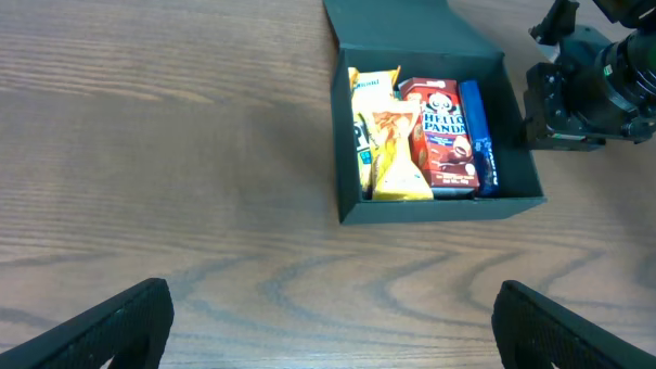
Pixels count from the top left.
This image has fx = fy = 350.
<question>lateral offset of the yellow snack packet at (400, 185) from the gripper fingers (cm)? Reply in plain English.</question>
<answer>About 7.2 cm right, I think.</answer>
<question>For alignment with the Hello Panda box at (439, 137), is a rightward move of the end effector required? Write 1 for yes and 0 for no.</question>
<answer>1</answer>
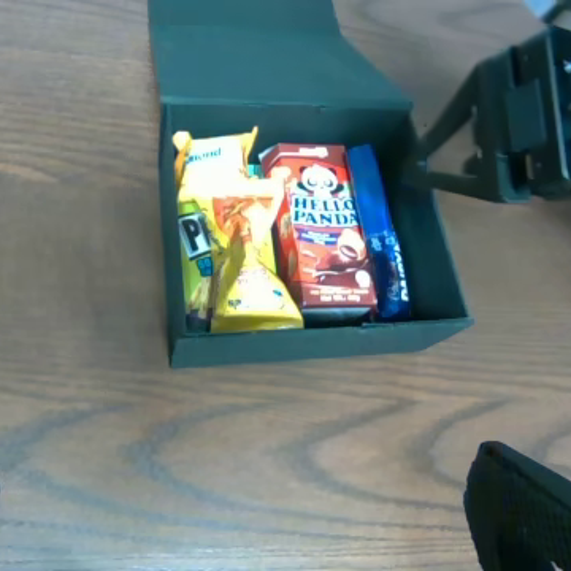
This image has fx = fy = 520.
<question>lateral offset of the blue Eclipse gum pack from the gripper fingers (cm)? Reply in plain English.</question>
<answer>About 11.0 cm right, I think.</answer>
<question>For alignment with the Hello Panda box at (324, 264), is a rightward move of the end effector required? Write 1 for yes and 0 for no.</question>
<answer>1</answer>
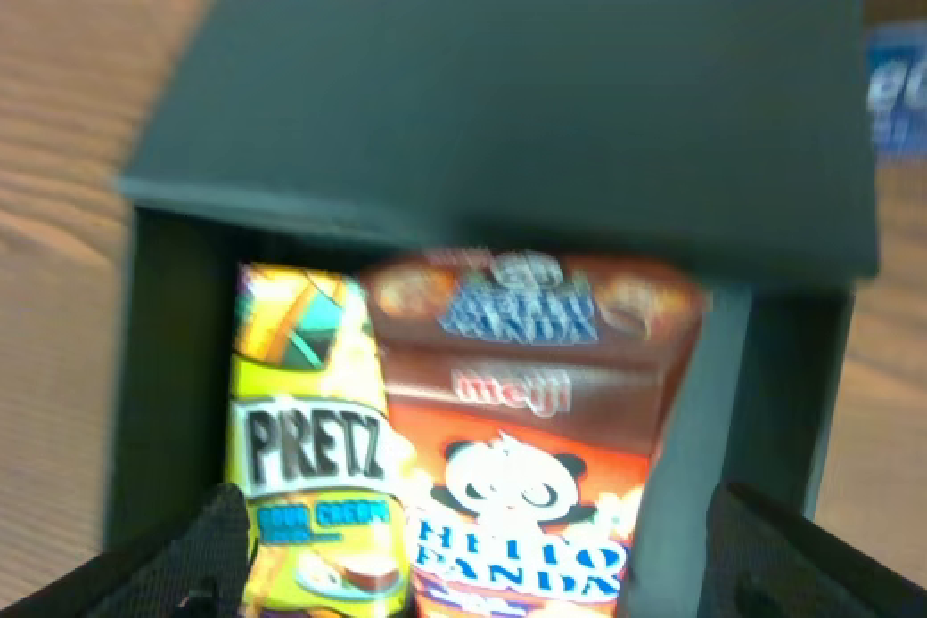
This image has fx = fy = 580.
<question>lateral offset of the box at (626, 125) from the gripper fingers (cm)? Reply in plain English.</question>
<answer>About 4.1 cm right, I think.</answer>
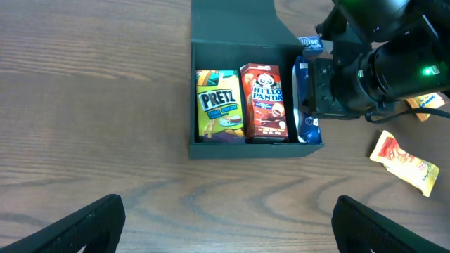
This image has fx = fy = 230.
<question>lateral offset of the box at (242, 36) from the gripper fingers (cm)? Reply in plain English.</question>
<answer>About 2.9 cm right, I think.</answer>
